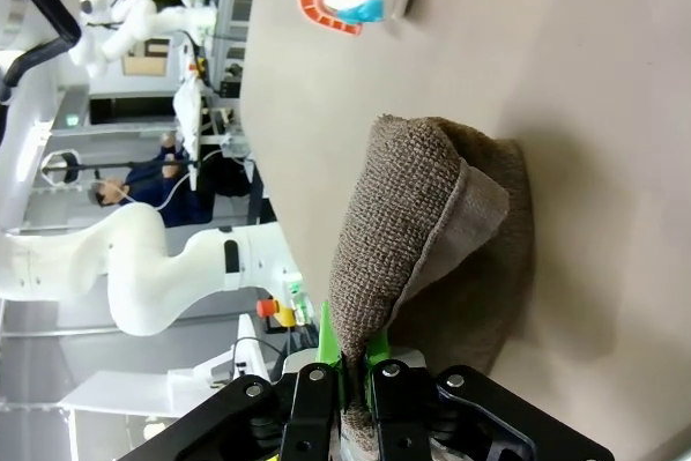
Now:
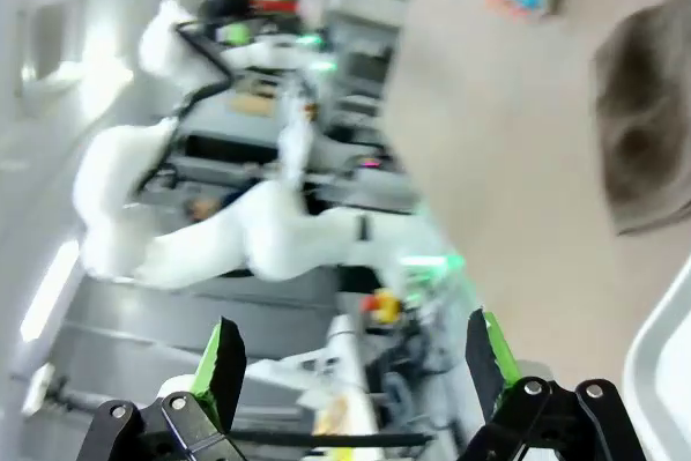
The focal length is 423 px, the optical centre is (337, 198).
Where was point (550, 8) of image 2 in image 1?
[401, 8]
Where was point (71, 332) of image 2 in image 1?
[13, 341]
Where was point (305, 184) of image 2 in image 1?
[206, 147]
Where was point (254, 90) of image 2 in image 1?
[147, 51]
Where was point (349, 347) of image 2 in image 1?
[253, 352]
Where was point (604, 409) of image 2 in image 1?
on the gripper
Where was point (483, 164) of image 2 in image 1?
[333, 222]
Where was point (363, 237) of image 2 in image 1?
[232, 269]
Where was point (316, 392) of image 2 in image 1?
hidden
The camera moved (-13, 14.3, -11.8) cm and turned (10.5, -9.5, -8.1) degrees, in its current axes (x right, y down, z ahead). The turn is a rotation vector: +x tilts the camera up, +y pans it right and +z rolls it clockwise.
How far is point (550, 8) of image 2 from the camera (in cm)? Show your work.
Same point in image 1: (401, 8)
Lens distortion: too large to triangulate
Estimated depth: about 39.1 cm
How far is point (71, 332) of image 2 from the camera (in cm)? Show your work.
Same point in image 1: (13, 341)
Lens distortion: too large to triangulate
Estimated depth: about 270.9 cm
